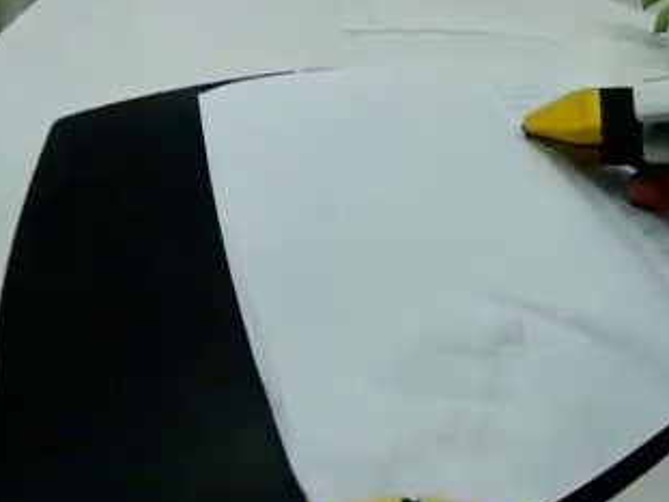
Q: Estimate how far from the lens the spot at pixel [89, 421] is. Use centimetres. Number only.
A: 13.0
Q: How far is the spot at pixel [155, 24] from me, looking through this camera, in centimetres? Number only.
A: 43.3
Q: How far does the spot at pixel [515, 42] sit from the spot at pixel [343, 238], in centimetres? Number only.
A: 40.1
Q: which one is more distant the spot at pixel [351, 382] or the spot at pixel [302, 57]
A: spot at pixel [302, 57]
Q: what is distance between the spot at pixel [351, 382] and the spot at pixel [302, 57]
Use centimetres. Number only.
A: 29.1
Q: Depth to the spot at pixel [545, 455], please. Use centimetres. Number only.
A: 12.1
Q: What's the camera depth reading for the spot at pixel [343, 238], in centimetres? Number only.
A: 19.1
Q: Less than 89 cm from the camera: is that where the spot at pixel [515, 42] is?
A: yes
